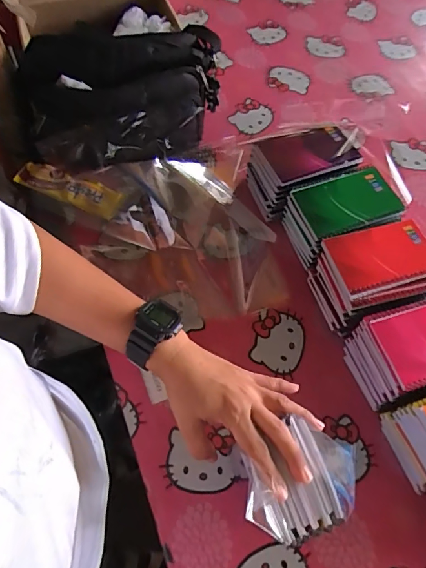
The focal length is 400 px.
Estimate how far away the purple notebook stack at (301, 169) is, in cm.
60.9
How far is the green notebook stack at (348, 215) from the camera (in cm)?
57.3
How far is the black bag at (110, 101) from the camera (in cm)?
60.0
